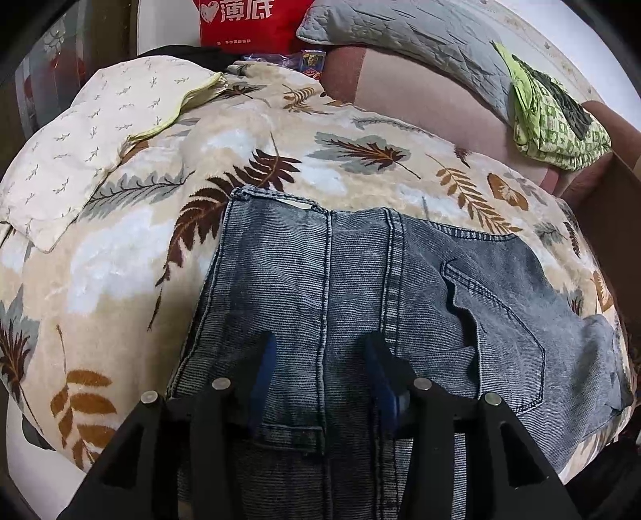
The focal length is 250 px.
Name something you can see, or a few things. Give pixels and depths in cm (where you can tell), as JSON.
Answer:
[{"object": "cream pillow", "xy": [92, 132]}, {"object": "red bag", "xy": [244, 20]}, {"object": "green patterned cloth", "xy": [557, 124]}, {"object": "leaf-patterned blanket", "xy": [248, 159], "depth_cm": 22.4}, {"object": "grey quilted cushion", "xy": [408, 36]}]

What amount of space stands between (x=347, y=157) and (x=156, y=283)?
0.879ft

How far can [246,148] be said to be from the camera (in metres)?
0.220

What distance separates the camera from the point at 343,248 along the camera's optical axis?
0.160 meters

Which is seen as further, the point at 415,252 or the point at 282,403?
the point at 415,252

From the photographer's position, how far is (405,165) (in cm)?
31.9

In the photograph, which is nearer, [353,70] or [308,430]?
[308,430]

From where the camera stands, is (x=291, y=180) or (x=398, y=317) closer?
(x=398, y=317)

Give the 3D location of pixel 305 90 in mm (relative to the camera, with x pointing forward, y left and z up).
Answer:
(428, 31, 403)

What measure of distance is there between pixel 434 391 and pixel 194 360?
111 millimetres

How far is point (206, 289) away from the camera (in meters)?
0.137

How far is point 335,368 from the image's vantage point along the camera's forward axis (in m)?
0.119

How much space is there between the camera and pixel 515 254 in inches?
8.22

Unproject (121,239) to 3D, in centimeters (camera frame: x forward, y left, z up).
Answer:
(15.5, 16.5, 2.9)

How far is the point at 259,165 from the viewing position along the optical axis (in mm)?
242

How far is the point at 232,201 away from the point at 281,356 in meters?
0.115

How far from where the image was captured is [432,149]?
402 millimetres

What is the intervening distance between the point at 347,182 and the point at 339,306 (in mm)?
168
